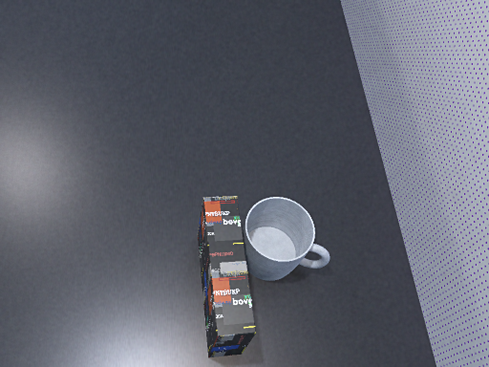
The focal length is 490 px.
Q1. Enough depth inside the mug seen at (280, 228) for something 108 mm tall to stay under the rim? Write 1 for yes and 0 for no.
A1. 0

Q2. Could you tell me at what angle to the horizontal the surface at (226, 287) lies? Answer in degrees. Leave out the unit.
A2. 0

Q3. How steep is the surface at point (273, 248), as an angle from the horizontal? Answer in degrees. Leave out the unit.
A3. 0

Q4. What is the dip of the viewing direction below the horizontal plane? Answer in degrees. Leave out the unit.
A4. 58

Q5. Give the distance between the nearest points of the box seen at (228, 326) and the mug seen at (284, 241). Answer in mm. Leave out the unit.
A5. 9

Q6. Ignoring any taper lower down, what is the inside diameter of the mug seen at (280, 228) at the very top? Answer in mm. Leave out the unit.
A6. 79

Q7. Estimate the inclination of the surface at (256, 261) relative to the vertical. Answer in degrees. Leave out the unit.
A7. 2

